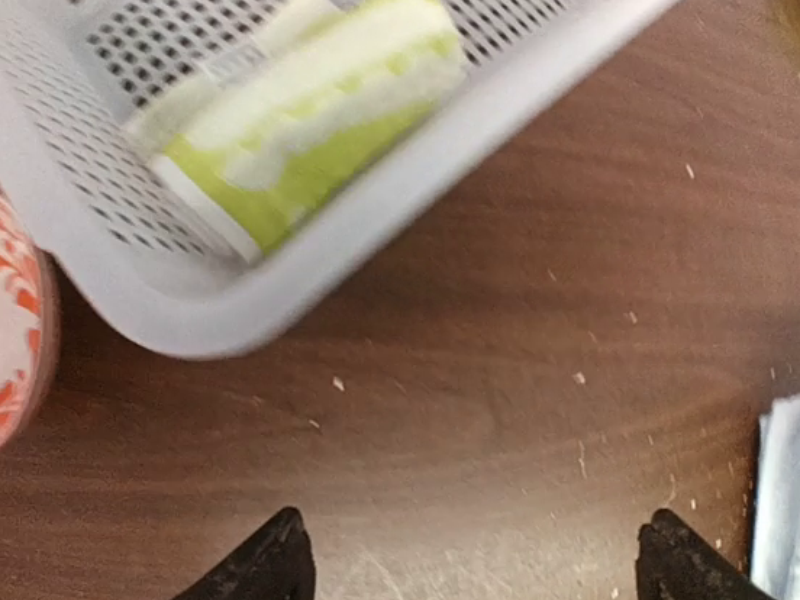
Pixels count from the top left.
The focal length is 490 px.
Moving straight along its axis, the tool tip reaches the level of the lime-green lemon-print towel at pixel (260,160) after 95 mm.
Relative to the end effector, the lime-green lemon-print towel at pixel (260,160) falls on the left.
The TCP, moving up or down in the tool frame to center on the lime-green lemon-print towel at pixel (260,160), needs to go 63 mm up.
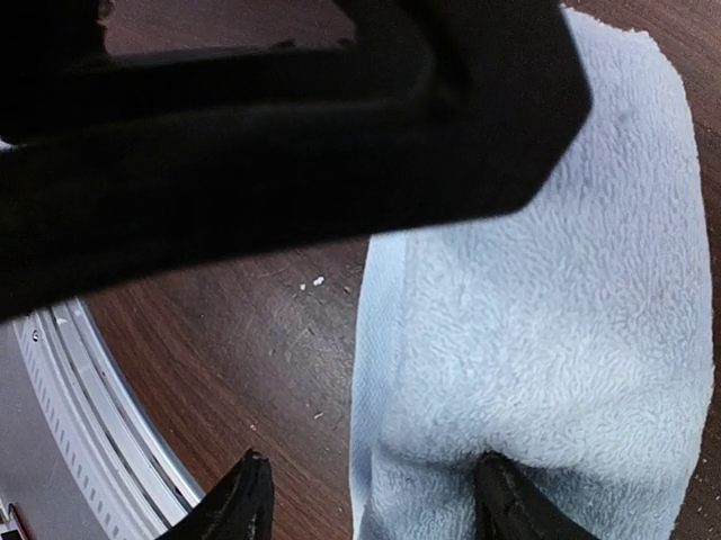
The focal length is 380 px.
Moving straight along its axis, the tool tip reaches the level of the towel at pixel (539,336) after 8 mm.
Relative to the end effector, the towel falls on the right.
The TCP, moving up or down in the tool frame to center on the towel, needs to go 38 mm up.
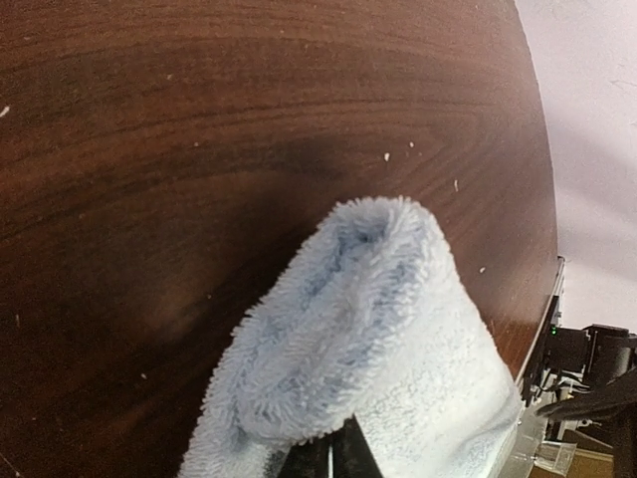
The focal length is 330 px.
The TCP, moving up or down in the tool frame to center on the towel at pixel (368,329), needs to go 43 mm up.
